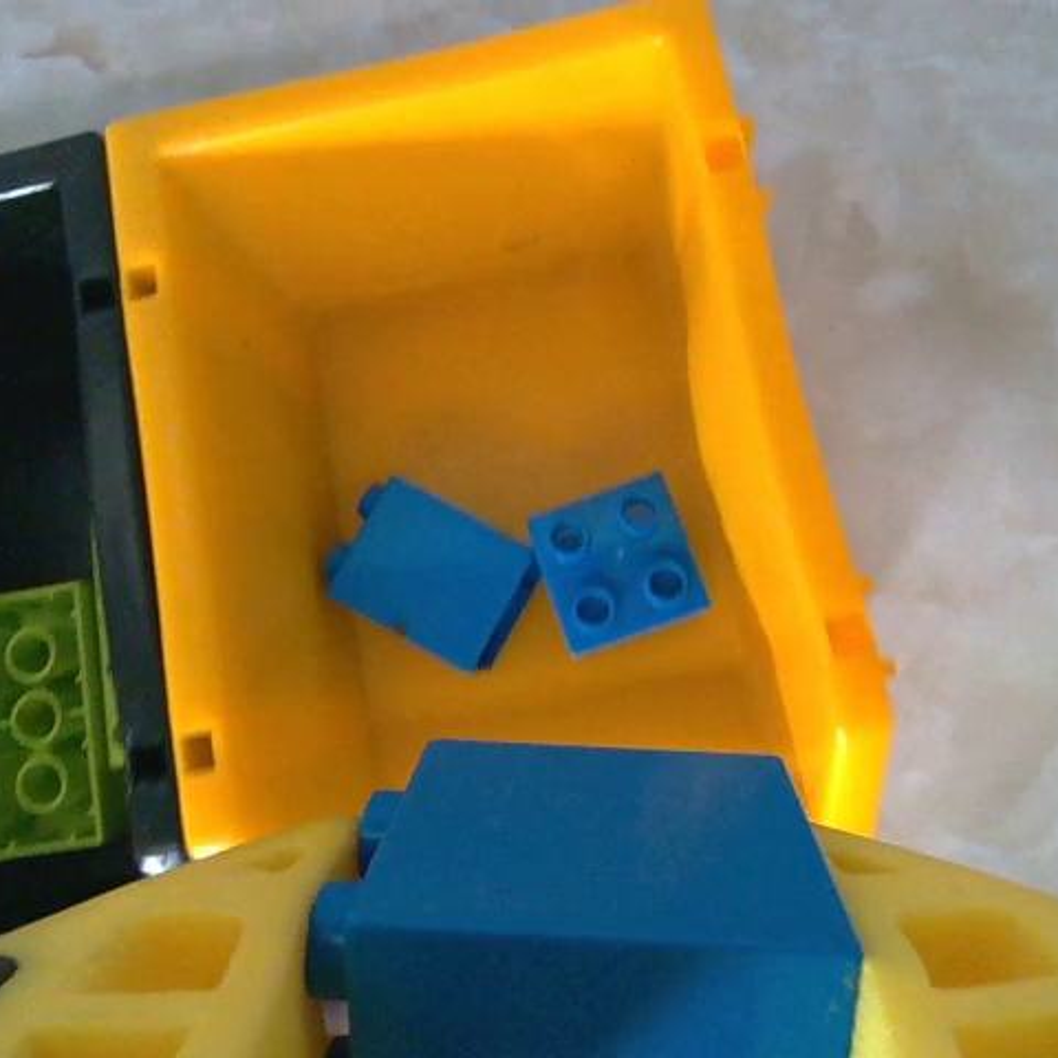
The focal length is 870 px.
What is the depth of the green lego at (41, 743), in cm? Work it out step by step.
Physical size ≈ 6.5 cm
Edge pixels: (23, 590), (55, 851)
Apparent size = sqrt((55 - 23)^2 + (851 - 590)^2) = 263 px
Distance = focal length * physical size / apparent size = 870 * 6.5 / 263 = 21.5 cm
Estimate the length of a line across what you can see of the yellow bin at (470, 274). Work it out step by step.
Physical size ≈ 12.0 cm
Edge pixels: (146, 484), (806, 411)
Apparent size = sqrt((806 - 146)^2 + (484 - 411)^2) = 664 px
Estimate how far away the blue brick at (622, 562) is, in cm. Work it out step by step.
Physical size ≈ 3.1 cm
Edge pixels: (549, 589), (686, 539)
Apparent size = sqrt((686 - 549)^2 + (589 - 539)^2) = 146 px
Distance = focal length * physical size / apparent size = 870 * 3.1 / 146 = 18.5 cm
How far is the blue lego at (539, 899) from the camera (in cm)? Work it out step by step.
Physical size ≈ 4.3 cm
Edge pixels: (318, 899), (838, 899)
Apparent size = 838 - 318 = 520 px
Distance = focal length * physical size / apparent size = 870 * 4.3 / 520 = 7.2 cm
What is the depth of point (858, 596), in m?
0.146
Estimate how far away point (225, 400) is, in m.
0.178
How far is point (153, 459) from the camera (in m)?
0.160
